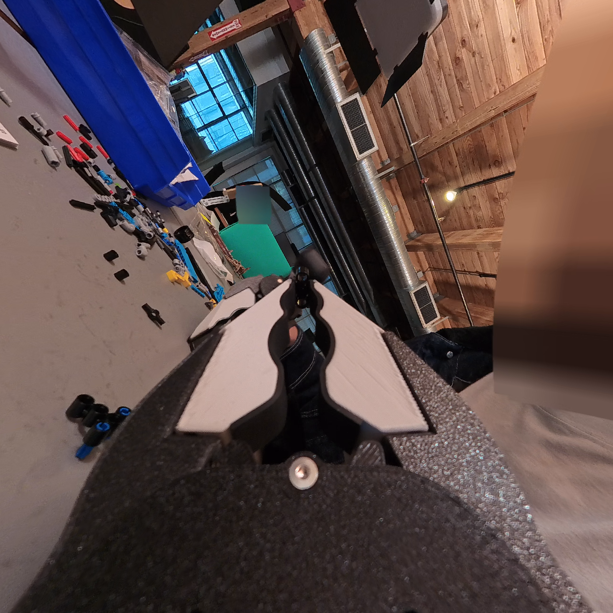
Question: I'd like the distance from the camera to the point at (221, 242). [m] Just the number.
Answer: 1.21

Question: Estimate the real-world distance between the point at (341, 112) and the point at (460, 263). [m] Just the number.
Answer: 2.66

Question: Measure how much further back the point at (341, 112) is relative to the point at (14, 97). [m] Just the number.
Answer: 2.96

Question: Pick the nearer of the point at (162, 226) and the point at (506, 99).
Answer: point at (162, 226)

